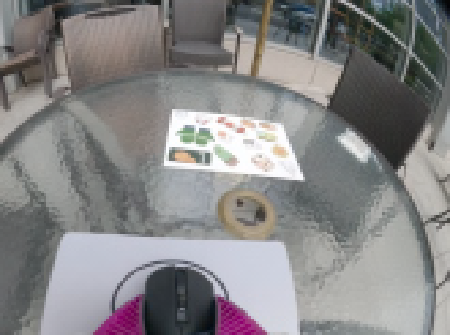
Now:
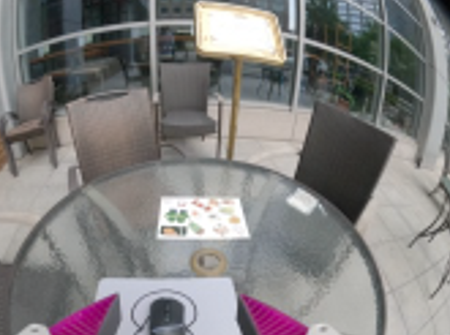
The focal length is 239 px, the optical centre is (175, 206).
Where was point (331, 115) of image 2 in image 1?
[366, 65]
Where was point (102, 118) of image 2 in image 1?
[102, 35]
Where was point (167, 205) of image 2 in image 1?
[181, 120]
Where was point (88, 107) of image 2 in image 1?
[87, 23]
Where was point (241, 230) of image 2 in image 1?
[291, 166]
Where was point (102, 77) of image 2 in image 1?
[107, 6]
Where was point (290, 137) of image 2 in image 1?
[307, 85]
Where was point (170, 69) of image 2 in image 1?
out of view
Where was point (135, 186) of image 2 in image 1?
[134, 96]
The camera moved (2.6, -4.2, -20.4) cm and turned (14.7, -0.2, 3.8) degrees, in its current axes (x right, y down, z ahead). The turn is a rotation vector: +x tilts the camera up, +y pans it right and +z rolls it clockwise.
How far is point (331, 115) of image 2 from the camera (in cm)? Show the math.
In image 1: (366, 65)
Lens distortion: too large to triangulate
Estimated depth ≈ 100.3 cm
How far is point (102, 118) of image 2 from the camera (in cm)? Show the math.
In image 1: (102, 35)
Lens distortion: too large to triangulate
Estimated depth ≈ 127.1 cm
